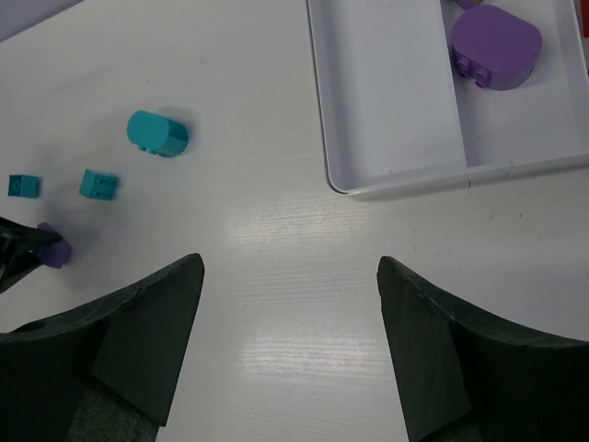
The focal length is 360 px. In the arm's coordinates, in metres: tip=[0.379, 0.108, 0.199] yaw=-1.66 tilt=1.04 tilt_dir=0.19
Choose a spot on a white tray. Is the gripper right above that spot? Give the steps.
White tray: at (408, 124)
Spot straight below the gripper: (386, 259)
Error right in the image ~ 0.023 m
Error up in the image ~ 0.115 m
Image right, in the arm's axes = (cos(yaw), sin(yaw)) = (cos(-1.66), sin(-1.66)) = (-0.089, -0.996)
Image up, in the arm's axes = (-sin(yaw), cos(yaw)) = (0.996, -0.089)
Move = error right * image right + error up * image up = 0.023 * (-0.089, -0.996) + 0.115 * (0.996, -0.089) = (0.112, -0.033) m
New position = tip + move = (0.379, 0.108) + (0.112, -0.033) = (0.491, 0.075) m
Length of the move = sqrt(0.112**2 + (-0.033)**2) = 0.117 m
Lined up (within 0.02 m)? 0.117 >= 0.02, so no
